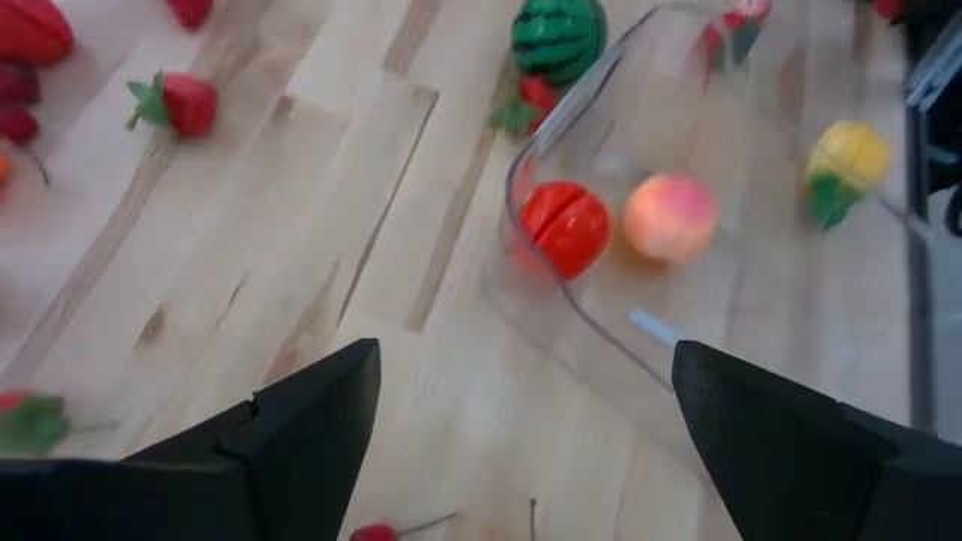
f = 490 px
Would shoving the round peach-coloured fruit located at (669,208) rightward bring it closer to the middle of the picture?
(A) yes
(B) no
(B) no
To slide the red tomato located at (565,218) toward the strawberry located at (178,99), which way do I push it, left or right, from the camera's view?
(A) right
(B) left
(B) left
To decrease the gap between the strawberry located at (178,99) and the red tomato located at (565,218) by moving only the strawberry located at (178,99), do I sweep it left or right in the image?
(A) right
(B) left
(A) right
If you crop this photo from the top edge downward, is the strawberry located at (178,99) the last of the two to be cut away, compared with the red tomato located at (565,218)?
(A) no
(B) yes
(A) no
